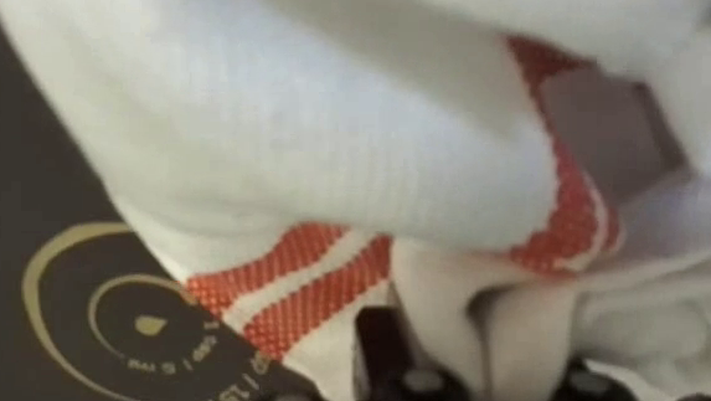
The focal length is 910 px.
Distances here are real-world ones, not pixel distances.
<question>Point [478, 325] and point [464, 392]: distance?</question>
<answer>1.6 centimeters.</answer>
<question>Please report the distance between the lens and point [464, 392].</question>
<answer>12.9 centimeters.</answer>
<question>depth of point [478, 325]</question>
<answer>14.3 centimeters.</answer>
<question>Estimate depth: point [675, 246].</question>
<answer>14.8 centimeters.</answer>
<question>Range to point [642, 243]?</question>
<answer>14.8 centimeters.</answer>
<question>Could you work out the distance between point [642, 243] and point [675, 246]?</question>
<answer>0.5 centimeters.</answer>
